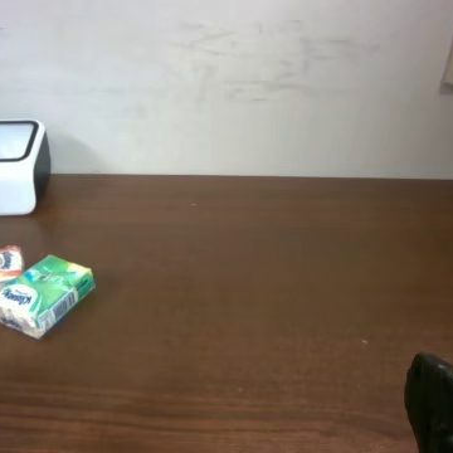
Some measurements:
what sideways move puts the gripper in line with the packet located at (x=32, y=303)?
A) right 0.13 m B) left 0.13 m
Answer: B
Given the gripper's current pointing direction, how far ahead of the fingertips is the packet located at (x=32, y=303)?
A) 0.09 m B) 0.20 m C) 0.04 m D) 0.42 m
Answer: B
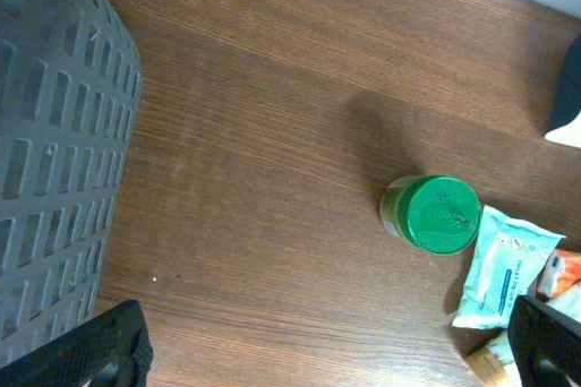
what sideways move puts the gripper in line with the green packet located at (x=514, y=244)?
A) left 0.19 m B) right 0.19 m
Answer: B
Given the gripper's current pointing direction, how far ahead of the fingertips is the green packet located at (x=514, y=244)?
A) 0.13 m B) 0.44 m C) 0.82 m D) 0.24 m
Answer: D
